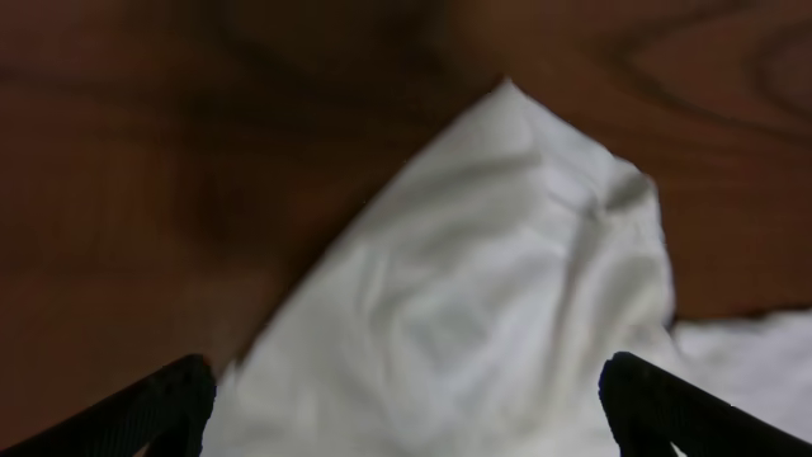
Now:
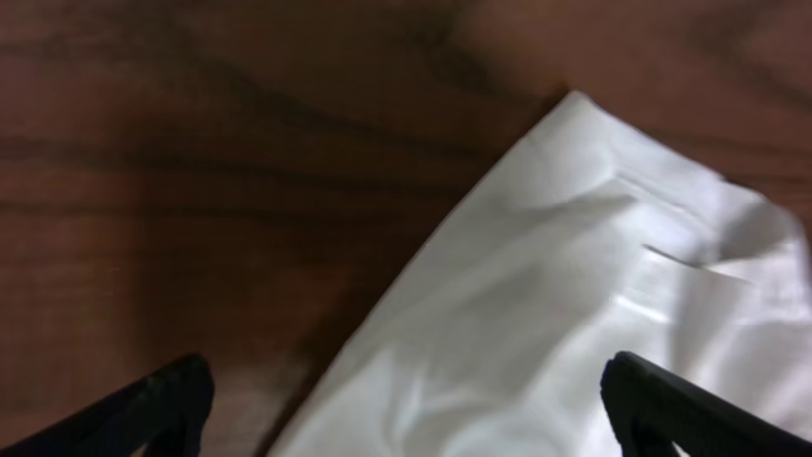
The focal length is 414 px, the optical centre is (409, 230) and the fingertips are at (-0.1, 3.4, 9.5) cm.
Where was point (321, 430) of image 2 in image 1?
[308, 305]
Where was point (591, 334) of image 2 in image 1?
[508, 252]
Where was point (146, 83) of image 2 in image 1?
[194, 55]
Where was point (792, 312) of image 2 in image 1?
[651, 251]
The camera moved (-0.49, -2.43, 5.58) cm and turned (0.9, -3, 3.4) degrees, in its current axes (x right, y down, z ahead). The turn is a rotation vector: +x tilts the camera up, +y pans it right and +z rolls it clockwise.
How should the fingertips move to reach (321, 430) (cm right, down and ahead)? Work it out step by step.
In image 1: (308, 305)
Lens distortion: small
Corrected for the turn = (308, 305) rotated by (-0.9, 3, -3.4) degrees = (335, 316)
Disparity in y = 316 - 430 = -114 px
Pixels from centre = 316 - 230 = 86 px
Depth = (focal length * move down - pixels from centre * move ahead) / disparity = (414 * (-2.43) - 86 * 5.58) / (-114) = (-1006.02 - 479.88) / (-114) = -1485.9 / (-114) = 13.0 cm
Right of the camera = (x - centre x) * depth / focal length = (321 - 409) * 13.0 / 414 = -2.8 cm
Down from the camera = (y - centre y) * depth / focal length = (430 - 230) * 13.0 / 414 = 6.3 cm
From the fingertips = (right, down, depth) - fingertips = (-2.8, 6.3, 13.0) - (-0.1, 3.4, 9.5) = (-2.7, 2.9, 3.5) cm
If I closed now, would that point be between the fingertips? no
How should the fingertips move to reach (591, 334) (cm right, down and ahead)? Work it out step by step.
In image 1: (508, 252)
Lens distortion: small
Corrected for the turn = (508, 252) rotated by (-0.9, 3, -3.4) degrees = (533, 252)
Disparity in y = 252 - 334 = -82 px
Pixels from centre = 252 - 230 = 22 px
Depth = (focal length * move down - pixels from centre * move ahead) / disparity = (414 * (-2.43) - 22 * 5.58) / (-82) = (-1006.02 - 122.76) / (-82) = -1128.78 / (-82) = 13.8 cm
Right of the camera = (x - centre x) * depth / focal length = (591 - 409) * 13.8 / 414 = 6.1 cm
Down from the camera = (y - centre y) * depth / focal length = (334 - 230) * 13.8 / 414 = 3.5 cm
From the fingertips = (right, down, depth) - fingertips = (6.1, 3.5, 13.8) - (-0.1, 3.4, 9.5) = (6.2, 0.1, 4.3) cm
If I closed now, would that point be between the fingertips? no
